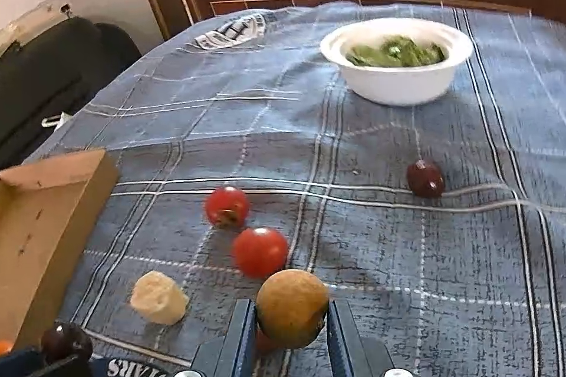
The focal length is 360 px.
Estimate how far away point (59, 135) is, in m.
0.446
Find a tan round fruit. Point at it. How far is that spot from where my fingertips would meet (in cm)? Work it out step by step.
Where the fingertips would meet: at (291, 316), depth ≈ 12.9 cm
Tan round fruit: at (292, 308), depth ≈ 11.4 cm
Ahead = object depth − fingertip depth = 11.4 − 12.9 = -1.5 cm
Right of the fingertips ≈ 0.0 cm
Down from the fingertips ≈ -0.7 cm
Total distance = √(ahead² + right² + down²) = √((-1.5)² + 0.0² + (-0.7)²) = 1.7 cm
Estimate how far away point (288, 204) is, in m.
0.267
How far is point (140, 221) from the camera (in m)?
0.296
